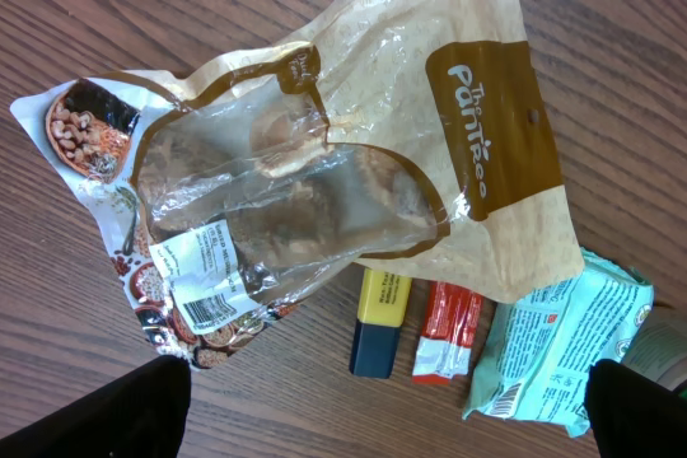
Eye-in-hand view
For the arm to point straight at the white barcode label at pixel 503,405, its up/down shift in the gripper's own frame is 0.12 m down.
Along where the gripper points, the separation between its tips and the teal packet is 0.10 m.
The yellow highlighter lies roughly 0.12 m from the fingertips.
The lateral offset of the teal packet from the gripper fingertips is 0.09 m right.
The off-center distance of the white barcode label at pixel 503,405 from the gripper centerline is 0.06 m right.
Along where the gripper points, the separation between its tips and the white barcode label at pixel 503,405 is 0.10 m.
